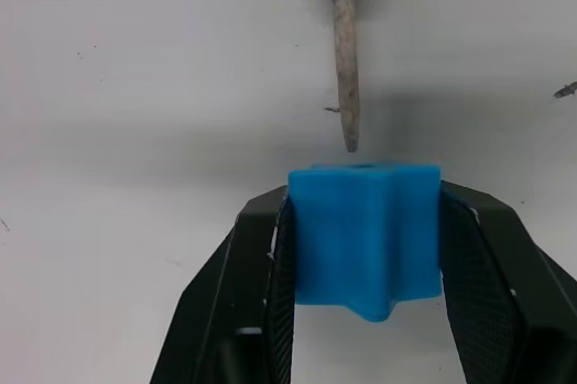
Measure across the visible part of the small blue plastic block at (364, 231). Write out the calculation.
Actual size ≈ 2.9 cm
Endpoints: (364, 165), (365, 318)
Size in the image = √((365 − 364)² + (318 − 165)²) = 153 px
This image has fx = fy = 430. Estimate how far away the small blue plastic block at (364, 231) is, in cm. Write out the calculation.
Distance from the camera = focal length × actual size / size in the image = 430 × 2.9 / 153 = 8.2 cm
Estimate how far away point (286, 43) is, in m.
0.107
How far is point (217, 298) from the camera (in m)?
0.062
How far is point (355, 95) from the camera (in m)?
0.105
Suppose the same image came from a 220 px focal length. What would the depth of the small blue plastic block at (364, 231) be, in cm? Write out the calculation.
Distance from the camera = focal length × actual size / size in the image = 220 × 2.9 / 153 = 4.2 cm
